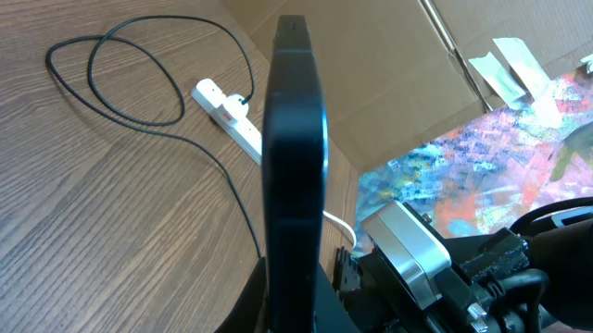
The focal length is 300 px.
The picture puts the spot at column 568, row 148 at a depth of ninety-one centimetres.
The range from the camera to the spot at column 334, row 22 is eighty-three centimetres.
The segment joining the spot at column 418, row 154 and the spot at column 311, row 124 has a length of one hundred five centimetres.
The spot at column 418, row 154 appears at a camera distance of one hundred two centimetres.
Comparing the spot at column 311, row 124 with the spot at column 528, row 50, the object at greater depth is the spot at column 528, row 50.
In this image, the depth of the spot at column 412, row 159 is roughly one hundred three centimetres.
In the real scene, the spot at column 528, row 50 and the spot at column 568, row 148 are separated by thirty-six centimetres, point to point.
